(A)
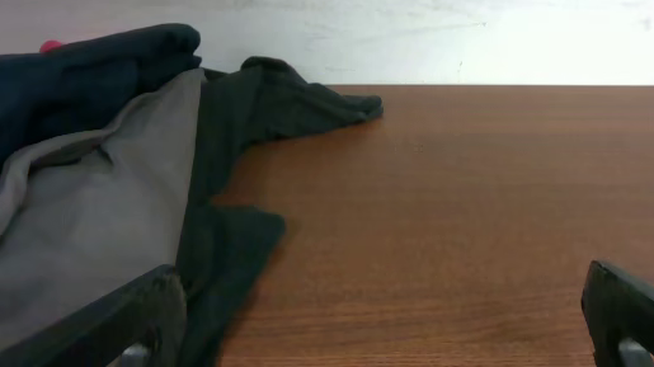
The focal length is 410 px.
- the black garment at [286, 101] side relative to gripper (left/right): left
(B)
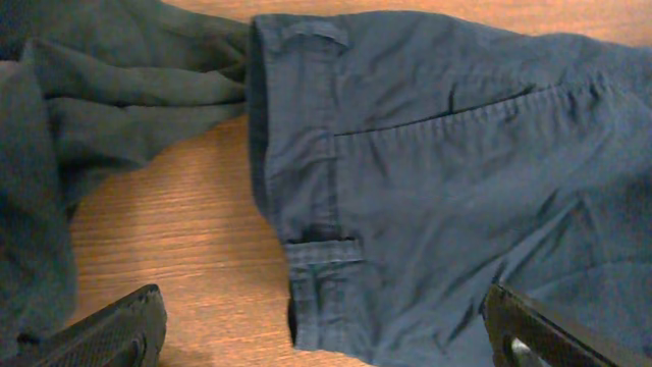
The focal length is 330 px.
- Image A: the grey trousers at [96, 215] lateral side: left
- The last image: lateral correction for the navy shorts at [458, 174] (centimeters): 9 to the right
